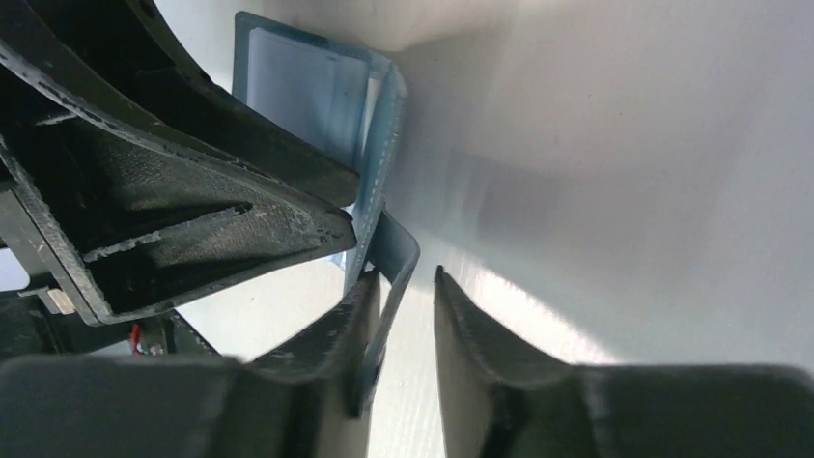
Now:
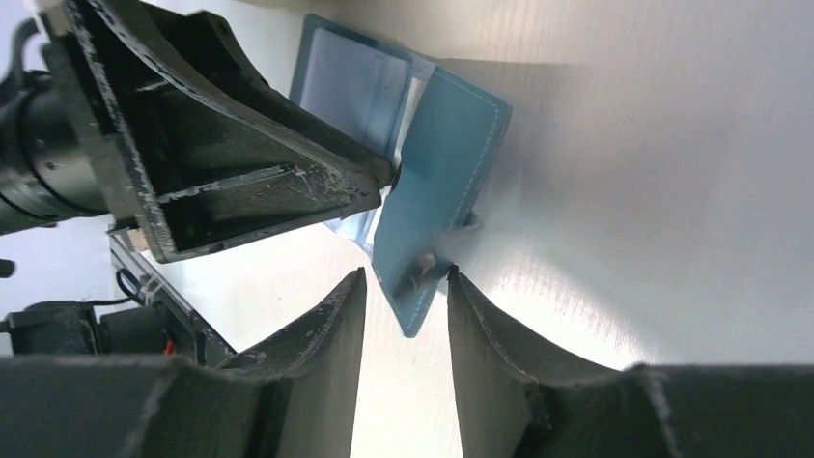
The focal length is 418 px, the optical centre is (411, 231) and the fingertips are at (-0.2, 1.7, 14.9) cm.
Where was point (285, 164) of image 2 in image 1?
[240, 205]
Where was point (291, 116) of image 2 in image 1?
[242, 124]
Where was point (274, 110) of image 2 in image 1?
[221, 117]
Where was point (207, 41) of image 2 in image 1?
[125, 27]
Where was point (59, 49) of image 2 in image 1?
out of view
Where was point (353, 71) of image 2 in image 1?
[305, 76]
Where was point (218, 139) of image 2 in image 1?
[154, 176]
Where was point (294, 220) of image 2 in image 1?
[256, 267]
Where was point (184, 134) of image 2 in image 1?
[109, 170]
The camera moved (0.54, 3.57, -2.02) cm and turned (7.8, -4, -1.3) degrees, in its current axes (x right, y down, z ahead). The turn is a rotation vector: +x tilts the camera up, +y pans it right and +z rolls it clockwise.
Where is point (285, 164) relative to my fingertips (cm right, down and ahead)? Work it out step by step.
In image 1: (240, 205)
Lens distortion: small
Without the rotation = (240, 205) rotated by (-7.8, 4, 1.3) degrees = (273, 258)
Disparity in y = 258 - 164 = 94 px
Pixels from centre = 258 - 231 = 27 px
Depth = (focal length * move down - pixels from centre * move ahead) / disparity = (418 * 3.57 - 27 * (-2.02)) / 94 = (1492.26 - (-54.54)) / 94 = 1546.8 / 94 = 16.5 cm
Right of the camera = (x - centre x) * depth / focal length = (285 - 411) * 16.5 / 418 = -5.0 cm
Down from the camera = (y - centre y) * depth / focal length = (164 - 231) * 16.5 / 418 = -2.6 cm
Offset = (right, down, depth) - fingertips = (-5.0, -2.6, 16.5) - (-0.2, 1.7, 14.9) = (-4.8, -4.3, 1.6) cm
Between the fingers? no
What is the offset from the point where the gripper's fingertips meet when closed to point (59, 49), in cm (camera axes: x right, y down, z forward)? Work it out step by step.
In image 1: out of view, so can't triangulate
Estimated depth ~ 14.1 cm
Right of the camera = (x - centre x) * depth / focal length = (59 - 411) * 14.1 / 418 = -11.9 cm
Down from the camera = (y - centre y) * depth / focal length = (49 - 231) * 14.1 / 418 = -6.1 cm
Offset = (right, down, depth) - fingertips = (-11.9, -6.1, 14.1) - (-0.2, 1.7, 14.9) = (-11.7, -7.8, -0.8) cm
Between the fingers? no
